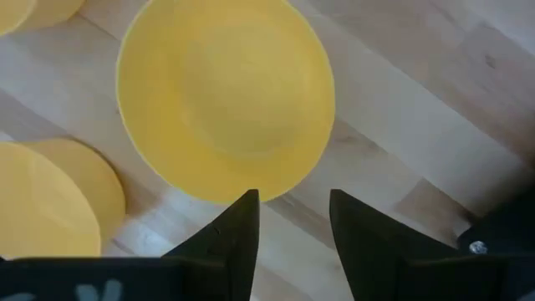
How much lateral travel brings the tool tip in line with the yellow bowl at column 226, row 86?
From here, 4.0 centimeters left.
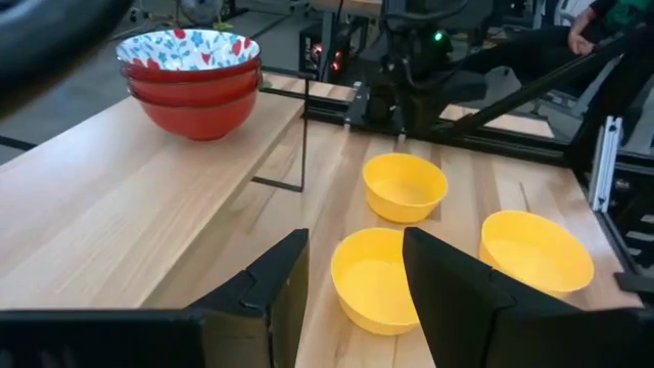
How much lateral travel brings the tool tip in line with the yellow bowl at column 369, row 276?
From here, 3.5 centimeters right.
